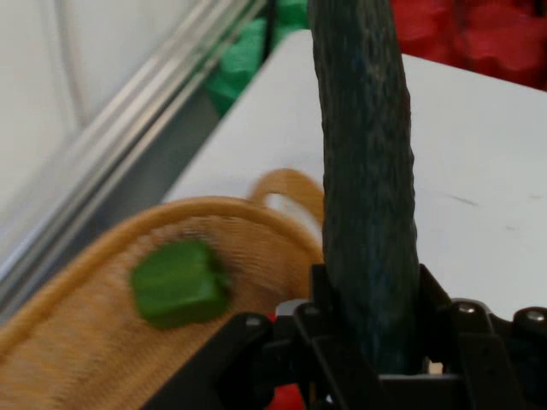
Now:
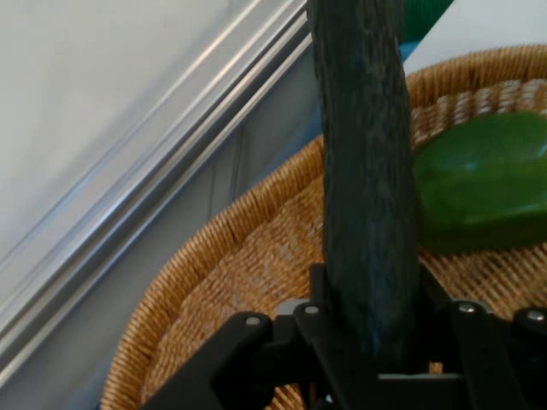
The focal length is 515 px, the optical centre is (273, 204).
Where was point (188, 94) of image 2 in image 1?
[21, 213]
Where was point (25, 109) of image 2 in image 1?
out of view
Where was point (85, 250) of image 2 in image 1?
out of view
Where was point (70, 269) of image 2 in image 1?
out of view
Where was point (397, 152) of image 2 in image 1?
moved
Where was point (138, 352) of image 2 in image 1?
out of view
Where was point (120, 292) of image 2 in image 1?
out of view
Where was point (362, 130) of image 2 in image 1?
moved
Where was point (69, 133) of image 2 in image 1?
out of view
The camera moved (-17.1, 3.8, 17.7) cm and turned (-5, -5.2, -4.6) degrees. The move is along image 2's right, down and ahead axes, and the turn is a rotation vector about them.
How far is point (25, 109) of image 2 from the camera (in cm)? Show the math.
Match in image 1: out of view, so can't triangulate
Depth by eye ≈ 47.3 cm
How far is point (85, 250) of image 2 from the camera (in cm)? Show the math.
Match in image 1: out of view, so can't triangulate
Depth by eye ≈ 45.8 cm
